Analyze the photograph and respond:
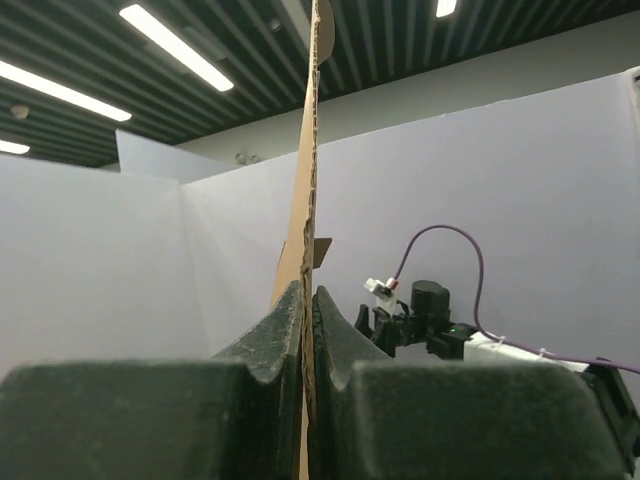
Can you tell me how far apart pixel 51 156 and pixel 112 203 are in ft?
12.65

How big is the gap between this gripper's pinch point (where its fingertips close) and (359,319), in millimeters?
655

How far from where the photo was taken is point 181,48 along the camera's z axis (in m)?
2.42

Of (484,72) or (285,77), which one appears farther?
(484,72)

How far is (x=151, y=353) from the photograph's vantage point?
820 millimetres

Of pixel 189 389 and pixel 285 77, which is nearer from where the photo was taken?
pixel 189 389

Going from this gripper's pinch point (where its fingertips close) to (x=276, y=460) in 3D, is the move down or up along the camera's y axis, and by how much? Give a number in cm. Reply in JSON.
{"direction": "down", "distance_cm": 1.7}

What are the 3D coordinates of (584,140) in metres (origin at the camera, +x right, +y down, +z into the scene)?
(0.549, -0.206, 0.782)

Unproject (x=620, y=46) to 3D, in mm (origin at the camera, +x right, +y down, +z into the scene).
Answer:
(2552, -1626, 3217)

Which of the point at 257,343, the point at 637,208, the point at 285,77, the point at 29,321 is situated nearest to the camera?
the point at 257,343

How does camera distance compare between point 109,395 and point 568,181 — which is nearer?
point 109,395

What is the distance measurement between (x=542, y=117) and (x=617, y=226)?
26.4cm

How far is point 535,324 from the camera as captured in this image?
0.81 metres

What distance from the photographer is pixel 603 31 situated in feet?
10.65

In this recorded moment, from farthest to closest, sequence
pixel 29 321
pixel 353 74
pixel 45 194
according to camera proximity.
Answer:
pixel 353 74 → pixel 45 194 → pixel 29 321

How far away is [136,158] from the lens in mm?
1376

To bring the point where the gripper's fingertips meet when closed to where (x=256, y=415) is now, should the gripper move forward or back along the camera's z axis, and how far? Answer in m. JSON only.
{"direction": "back", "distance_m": 0.102}

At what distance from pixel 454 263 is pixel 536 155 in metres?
0.28

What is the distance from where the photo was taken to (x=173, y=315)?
90.6cm

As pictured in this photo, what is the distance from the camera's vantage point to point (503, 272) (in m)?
0.82

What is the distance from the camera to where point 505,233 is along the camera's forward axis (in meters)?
0.81

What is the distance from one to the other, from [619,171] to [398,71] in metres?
3.12

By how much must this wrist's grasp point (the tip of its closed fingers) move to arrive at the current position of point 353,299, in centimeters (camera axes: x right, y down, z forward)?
(9.3, 10.9, 73.3)

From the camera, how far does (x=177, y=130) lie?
12.859 ft

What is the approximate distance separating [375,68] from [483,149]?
9.633 feet

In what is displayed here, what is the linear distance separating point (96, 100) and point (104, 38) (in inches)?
33.86

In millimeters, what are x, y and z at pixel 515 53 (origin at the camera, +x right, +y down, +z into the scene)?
(1796, -1675, 3432)
